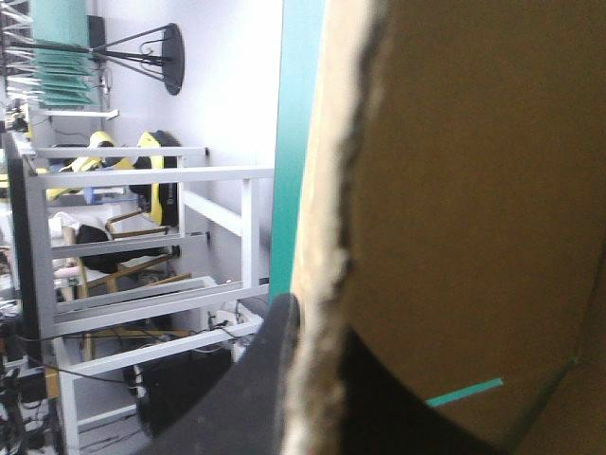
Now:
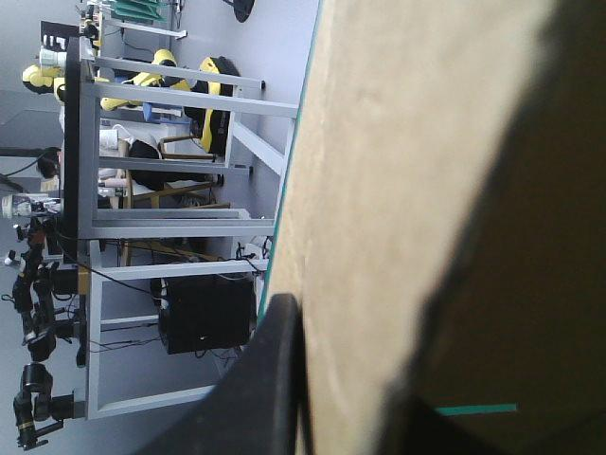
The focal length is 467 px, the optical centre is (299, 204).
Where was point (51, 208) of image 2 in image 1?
[8, 311]
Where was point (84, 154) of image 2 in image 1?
[37, 249]
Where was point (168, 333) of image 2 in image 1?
[150, 421]
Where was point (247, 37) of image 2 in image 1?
[183, 108]
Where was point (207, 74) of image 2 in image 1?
[148, 149]
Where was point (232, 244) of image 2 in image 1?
[201, 314]
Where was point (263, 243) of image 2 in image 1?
[235, 307]
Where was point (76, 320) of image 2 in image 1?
[46, 428]
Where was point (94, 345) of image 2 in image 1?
[72, 451]
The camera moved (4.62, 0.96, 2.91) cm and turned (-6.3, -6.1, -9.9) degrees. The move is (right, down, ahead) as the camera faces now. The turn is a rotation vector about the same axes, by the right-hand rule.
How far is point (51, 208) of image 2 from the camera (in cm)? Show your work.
In image 1: (8, 311)
Lens distortion: small
Corrected for the turn = (8, 311) rotated by (6.3, 6.1, 9.9) degrees = (67, 210)
Disparity in x = 67 − 51 = 16 px
Pixels from centre = 67 − 299 = -232 px
Depth = (focal length × move right − pixels from centre × move ahead) / disparity = (467 × 4.62 − (-232) × 2.91) / 16 = (2157.54 − (-675.12)) / 16 = 2832.66 / 16 = 177.0 cm
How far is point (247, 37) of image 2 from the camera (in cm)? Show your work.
In image 1: (183, 108)
Lens distortion: small
Corrected for the turn = (183, 108) rotated by (6.3, 6.1, 9.9) degrees = (254, 41)
Disparity in x = 254 − 247 = 7 px, too small to triangulate
Depth ≈ 319.7 cm
